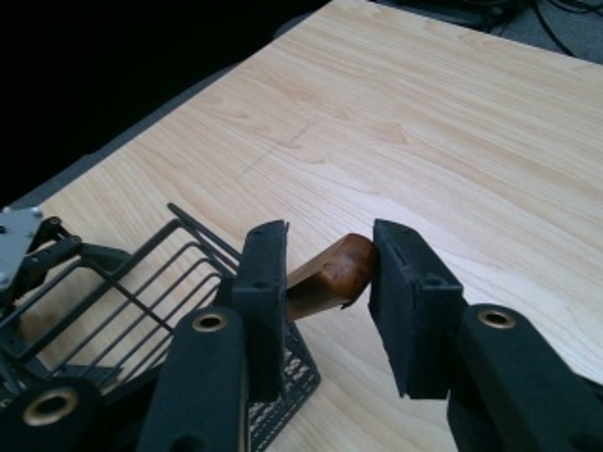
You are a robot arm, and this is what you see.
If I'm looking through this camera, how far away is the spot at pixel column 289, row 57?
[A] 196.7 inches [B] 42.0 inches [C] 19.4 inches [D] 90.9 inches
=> [C]
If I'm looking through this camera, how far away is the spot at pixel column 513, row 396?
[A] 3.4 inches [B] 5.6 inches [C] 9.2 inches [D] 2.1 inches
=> [D]
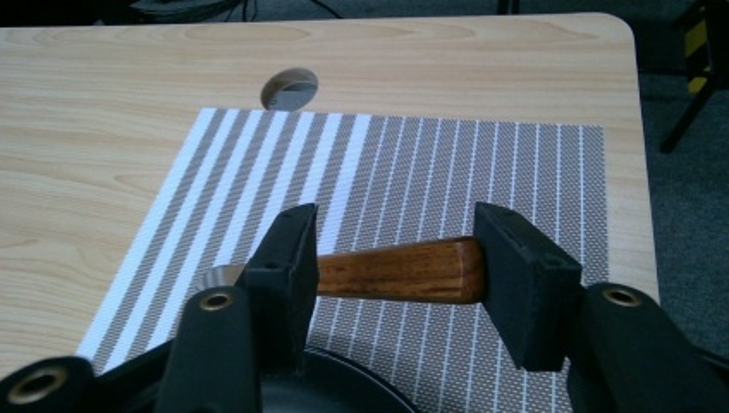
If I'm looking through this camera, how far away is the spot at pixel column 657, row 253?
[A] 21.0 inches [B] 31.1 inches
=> [B]
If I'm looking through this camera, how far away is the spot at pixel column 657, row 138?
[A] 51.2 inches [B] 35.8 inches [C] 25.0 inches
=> [B]
